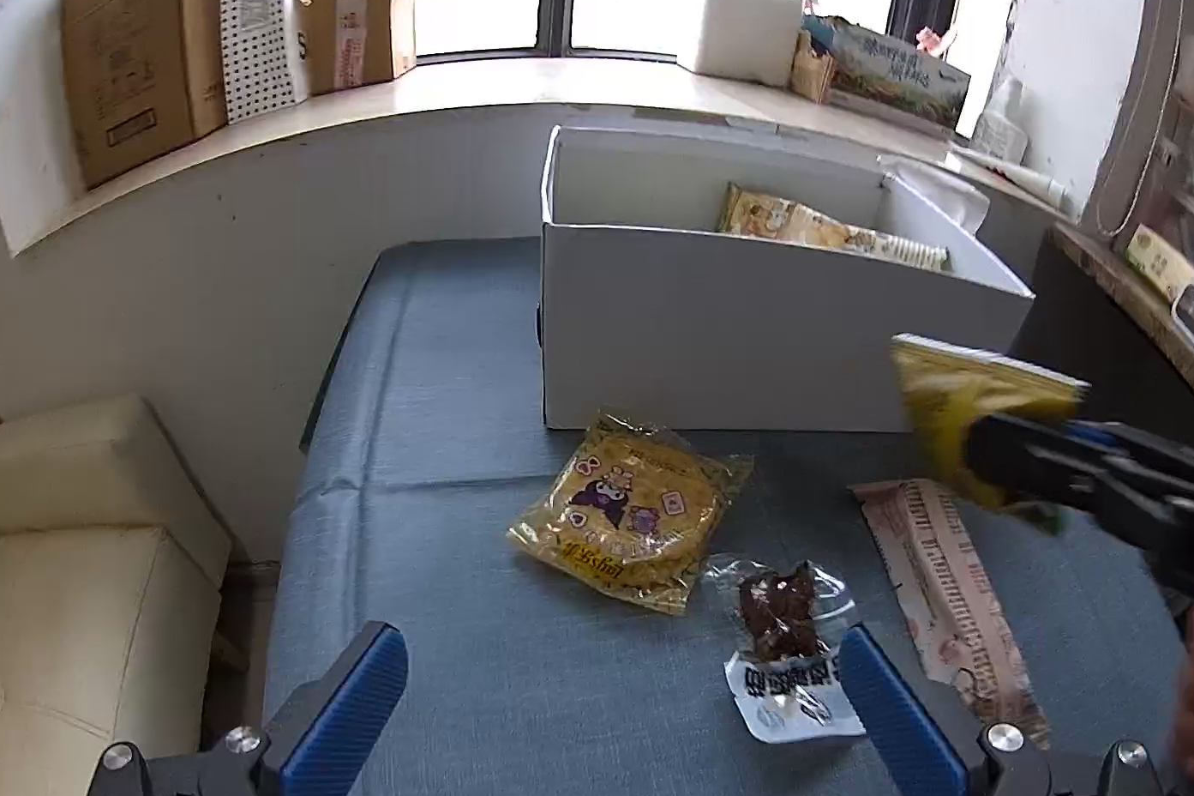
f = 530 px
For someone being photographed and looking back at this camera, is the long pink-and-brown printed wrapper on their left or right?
left

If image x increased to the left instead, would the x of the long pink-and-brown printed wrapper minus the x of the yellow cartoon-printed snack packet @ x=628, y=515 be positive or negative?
negative

